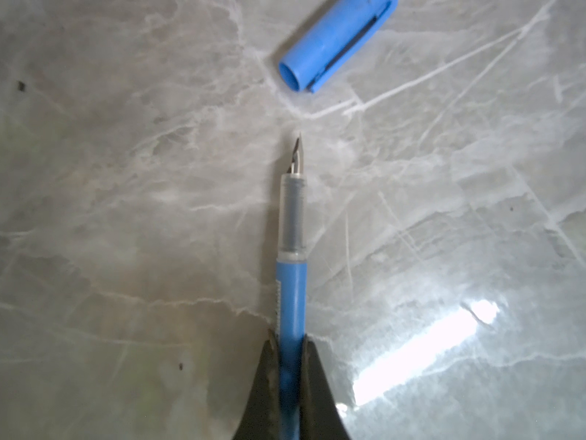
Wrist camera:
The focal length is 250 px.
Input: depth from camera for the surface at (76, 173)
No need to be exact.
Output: Roughly 4 inches.
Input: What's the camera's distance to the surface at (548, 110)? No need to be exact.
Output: It's roughly 4 inches from the lens.
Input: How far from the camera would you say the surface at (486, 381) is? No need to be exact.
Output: About 4 inches.
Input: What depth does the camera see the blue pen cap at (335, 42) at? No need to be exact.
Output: Its depth is about 4 inches.
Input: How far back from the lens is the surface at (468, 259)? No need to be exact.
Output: It's about 4 inches away.
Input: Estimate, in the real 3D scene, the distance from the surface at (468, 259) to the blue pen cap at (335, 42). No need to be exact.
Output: 4 inches
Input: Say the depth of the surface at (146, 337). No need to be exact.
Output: Approximately 4 inches.
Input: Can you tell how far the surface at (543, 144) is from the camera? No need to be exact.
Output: The depth is 4 inches.
